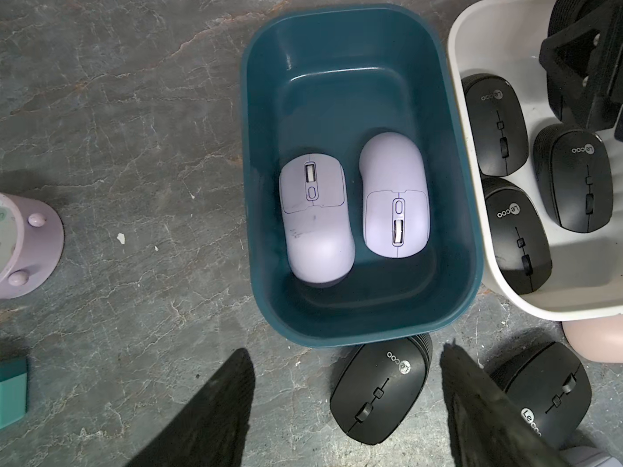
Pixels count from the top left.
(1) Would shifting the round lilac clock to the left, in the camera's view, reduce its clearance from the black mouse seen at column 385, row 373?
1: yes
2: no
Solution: 2: no
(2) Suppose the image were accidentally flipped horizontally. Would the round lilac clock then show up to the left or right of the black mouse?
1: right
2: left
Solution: 1: right
